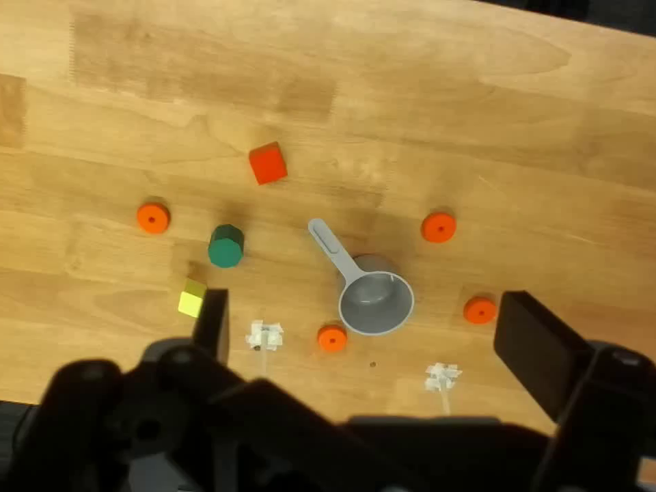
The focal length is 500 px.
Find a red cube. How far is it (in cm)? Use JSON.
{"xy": [268, 162], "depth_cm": 52.3}
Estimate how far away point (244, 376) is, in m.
0.690
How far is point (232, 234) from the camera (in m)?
0.563
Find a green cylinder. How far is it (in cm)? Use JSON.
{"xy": [226, 251], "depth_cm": 54.7}
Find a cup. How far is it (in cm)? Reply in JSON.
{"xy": [376, 318], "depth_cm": 61.9}
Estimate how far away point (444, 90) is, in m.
0.522
